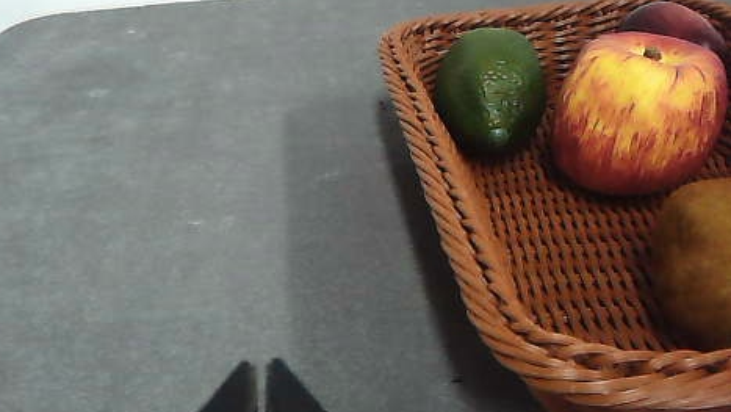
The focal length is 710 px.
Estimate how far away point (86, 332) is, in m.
0.308
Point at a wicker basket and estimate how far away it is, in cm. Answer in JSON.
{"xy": [548, 256], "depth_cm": 30.8}
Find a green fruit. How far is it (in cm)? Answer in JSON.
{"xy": [489, 83], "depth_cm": 35.1}
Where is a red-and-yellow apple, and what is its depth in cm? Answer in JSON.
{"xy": [642, 101], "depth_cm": 29.7}
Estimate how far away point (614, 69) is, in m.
0.304
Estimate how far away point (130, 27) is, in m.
0.665
